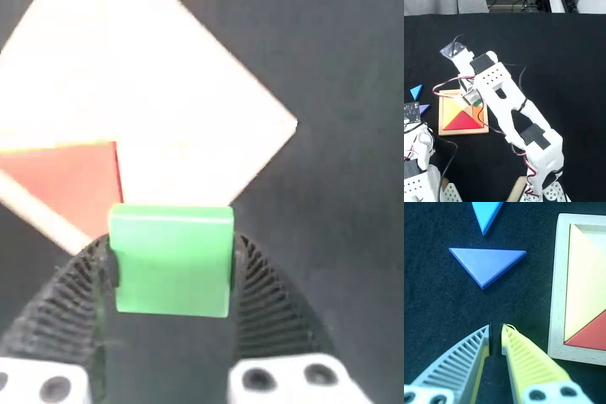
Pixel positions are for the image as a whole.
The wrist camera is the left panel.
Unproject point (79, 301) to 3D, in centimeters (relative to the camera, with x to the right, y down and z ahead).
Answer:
(-3.0, 2.5, 9.4)

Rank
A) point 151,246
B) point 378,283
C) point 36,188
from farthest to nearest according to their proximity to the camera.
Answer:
1. point 378,283
2. point 36,188
3. point 151,246

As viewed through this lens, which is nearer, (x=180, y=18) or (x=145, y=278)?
(x=145, y=278)

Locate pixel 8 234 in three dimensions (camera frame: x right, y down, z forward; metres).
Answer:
(-0.103, 0.017, 0.201)

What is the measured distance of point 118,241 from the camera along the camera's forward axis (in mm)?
119

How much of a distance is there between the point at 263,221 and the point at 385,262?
72 millimetres

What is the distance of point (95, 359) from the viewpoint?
0.081 m

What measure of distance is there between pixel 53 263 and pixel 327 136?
158 millimetres

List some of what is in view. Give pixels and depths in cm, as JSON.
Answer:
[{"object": "green square", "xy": [169, 267], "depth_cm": 12.2}]

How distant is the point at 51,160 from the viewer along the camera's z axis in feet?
0.606

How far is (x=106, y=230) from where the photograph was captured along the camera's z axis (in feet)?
0.644

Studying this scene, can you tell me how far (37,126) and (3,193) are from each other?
0.040 meters

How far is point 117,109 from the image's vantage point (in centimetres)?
18.0

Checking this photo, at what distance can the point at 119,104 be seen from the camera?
180 millimetres

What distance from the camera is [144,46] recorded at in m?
0.171

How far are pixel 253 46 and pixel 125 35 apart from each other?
58mm

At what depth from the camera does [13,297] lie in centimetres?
21.5
